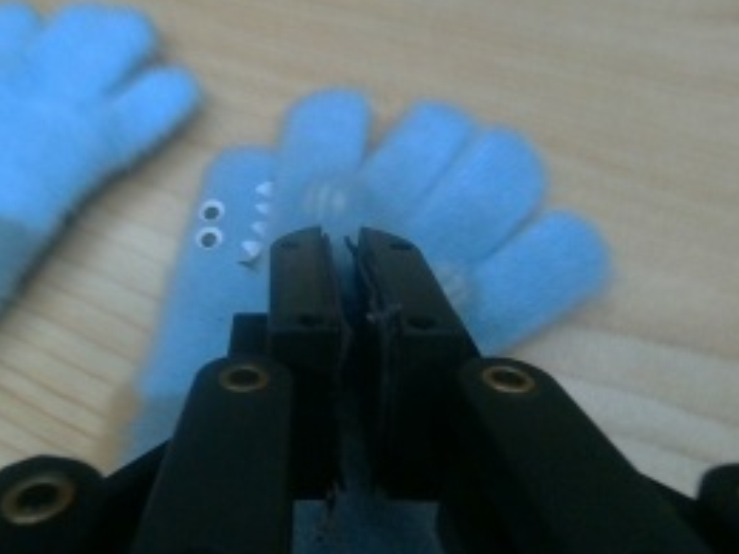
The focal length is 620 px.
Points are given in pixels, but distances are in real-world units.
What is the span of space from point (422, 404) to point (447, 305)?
0.045 ft

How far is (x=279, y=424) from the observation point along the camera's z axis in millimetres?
65

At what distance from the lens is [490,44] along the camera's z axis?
17.4cm

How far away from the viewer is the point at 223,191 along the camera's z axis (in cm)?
13.8

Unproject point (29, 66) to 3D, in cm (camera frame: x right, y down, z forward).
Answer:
(-8.5, -5.3, 14.2)

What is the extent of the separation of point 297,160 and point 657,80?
0.104 metres

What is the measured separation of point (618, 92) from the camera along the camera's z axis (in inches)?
6.70

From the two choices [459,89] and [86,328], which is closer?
[86,328]

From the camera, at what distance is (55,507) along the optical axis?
0.054 metres

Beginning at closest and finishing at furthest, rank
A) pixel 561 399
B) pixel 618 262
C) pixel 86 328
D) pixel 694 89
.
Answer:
pixel 561 399, pixel 86 328, pixel 618 262, pixel 694 89

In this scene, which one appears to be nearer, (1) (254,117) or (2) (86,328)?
(2) (86,328)

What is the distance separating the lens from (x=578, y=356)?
0.441ft

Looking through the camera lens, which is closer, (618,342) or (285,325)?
(285,325)

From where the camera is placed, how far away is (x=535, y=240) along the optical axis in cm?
12.0

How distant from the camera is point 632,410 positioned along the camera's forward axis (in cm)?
13.4

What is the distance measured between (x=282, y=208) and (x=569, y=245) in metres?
0.056

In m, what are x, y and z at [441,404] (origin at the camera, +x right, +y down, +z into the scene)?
(0.008, 0.016, 0.078)

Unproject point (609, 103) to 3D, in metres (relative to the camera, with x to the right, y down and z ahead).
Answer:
(0.061, -0.045, 0.168)

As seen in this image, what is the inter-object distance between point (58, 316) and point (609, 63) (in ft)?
0.507

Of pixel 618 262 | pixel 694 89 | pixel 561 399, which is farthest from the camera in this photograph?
pixel 694 89

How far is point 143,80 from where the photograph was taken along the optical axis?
5.72 inches

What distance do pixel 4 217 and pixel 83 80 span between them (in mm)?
39
